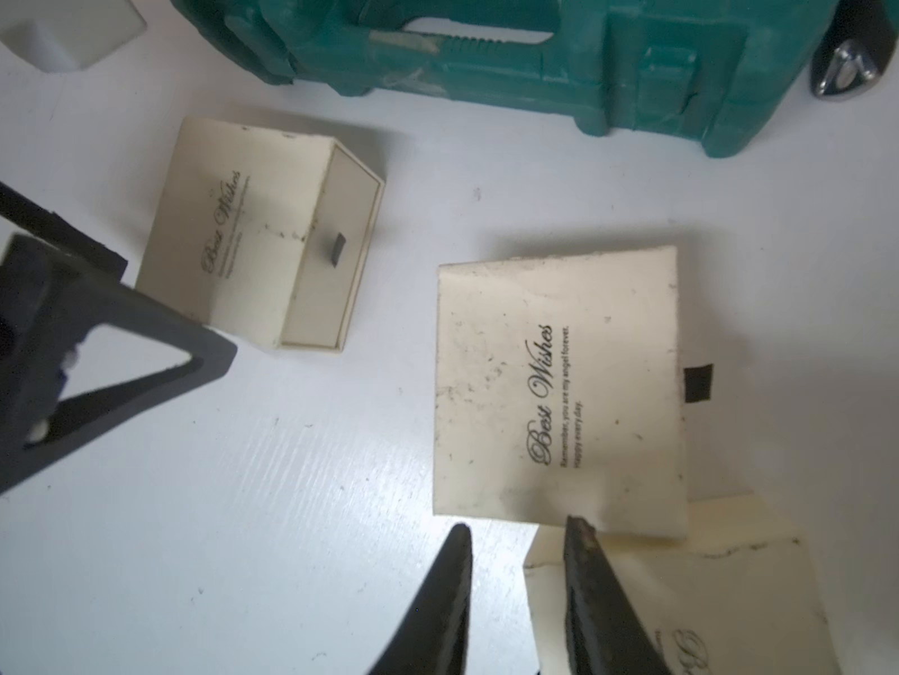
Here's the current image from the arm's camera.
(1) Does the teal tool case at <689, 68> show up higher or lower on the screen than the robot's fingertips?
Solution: Higher
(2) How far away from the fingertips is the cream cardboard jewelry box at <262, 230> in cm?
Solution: 13.8 centimetres
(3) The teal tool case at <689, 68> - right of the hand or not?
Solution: Yes
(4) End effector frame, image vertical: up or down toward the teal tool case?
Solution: Up
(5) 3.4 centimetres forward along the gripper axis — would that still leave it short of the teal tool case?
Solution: Yes
